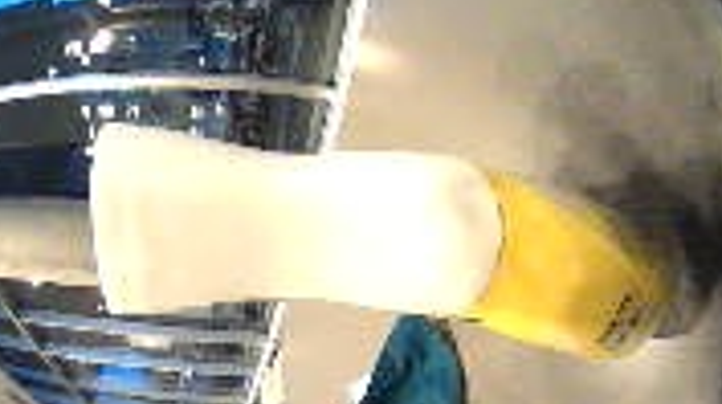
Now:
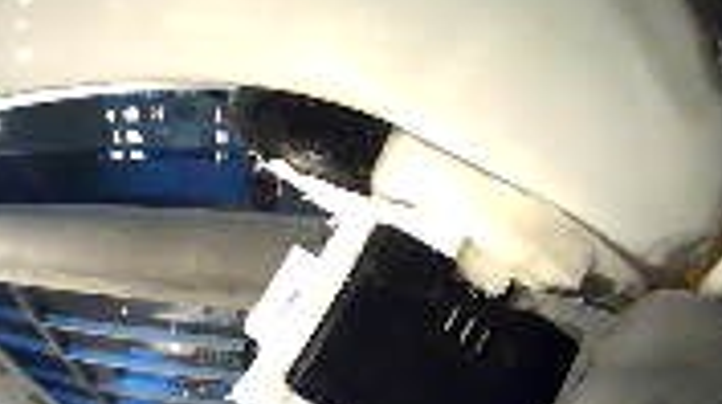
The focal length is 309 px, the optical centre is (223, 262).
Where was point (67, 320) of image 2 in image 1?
[44, 315]
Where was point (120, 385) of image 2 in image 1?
[97, 381]
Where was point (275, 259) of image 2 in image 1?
hidden
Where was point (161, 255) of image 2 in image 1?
hidden
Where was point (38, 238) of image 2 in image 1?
[16, 231]
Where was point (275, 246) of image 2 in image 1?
hidden
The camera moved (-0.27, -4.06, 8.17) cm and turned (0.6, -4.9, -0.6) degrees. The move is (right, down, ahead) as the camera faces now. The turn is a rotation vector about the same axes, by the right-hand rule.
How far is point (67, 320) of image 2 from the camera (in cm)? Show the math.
Same point in image 1: (44, 315)
Lens distortion: too large to triangulate
Depth ≈ 358.7 cm
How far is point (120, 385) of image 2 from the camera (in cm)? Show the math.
Same point in image 1: (97, 381)
Lens distortion: too large to triangulate
Depth ≈ 487.1 cm
